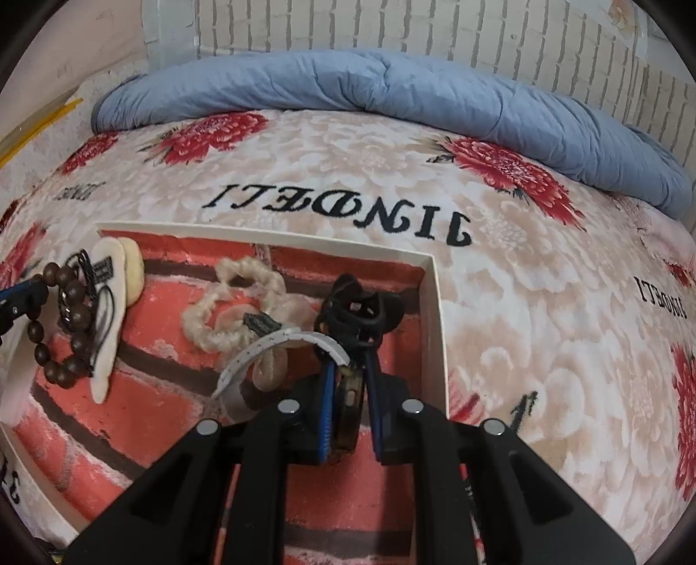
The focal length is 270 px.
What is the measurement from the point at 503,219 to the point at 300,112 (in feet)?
1.505

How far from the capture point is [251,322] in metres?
0.143

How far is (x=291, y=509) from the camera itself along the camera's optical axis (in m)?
0.100

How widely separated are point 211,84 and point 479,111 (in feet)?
1.991

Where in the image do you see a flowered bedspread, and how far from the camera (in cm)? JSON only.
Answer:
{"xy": [544, 304], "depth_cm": 19.2}

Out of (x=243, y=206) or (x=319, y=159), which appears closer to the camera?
(x=243, y=206)

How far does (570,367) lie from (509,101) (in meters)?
0.542

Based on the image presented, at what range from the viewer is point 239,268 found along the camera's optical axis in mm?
184

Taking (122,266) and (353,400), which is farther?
(122,266)

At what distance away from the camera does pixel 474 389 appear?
15.2 cm

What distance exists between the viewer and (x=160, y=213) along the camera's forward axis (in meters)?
0.240

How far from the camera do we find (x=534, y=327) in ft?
0.590

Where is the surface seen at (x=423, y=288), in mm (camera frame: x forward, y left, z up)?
(181, -51, -3)

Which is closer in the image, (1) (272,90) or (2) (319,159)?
(2) (319,159)

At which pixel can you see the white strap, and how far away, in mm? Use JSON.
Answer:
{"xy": [293, 335], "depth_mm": 117}

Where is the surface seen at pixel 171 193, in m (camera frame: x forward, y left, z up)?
(0.268, 0.223, 0.116)

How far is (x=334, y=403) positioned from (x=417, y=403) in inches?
1.18

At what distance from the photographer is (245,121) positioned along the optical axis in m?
0.442

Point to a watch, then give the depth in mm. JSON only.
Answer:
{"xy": [348, 400], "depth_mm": 91}

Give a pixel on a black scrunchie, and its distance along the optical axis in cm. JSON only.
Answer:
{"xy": [361, 304], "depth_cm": 13.7}

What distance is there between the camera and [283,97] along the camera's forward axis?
0.462m
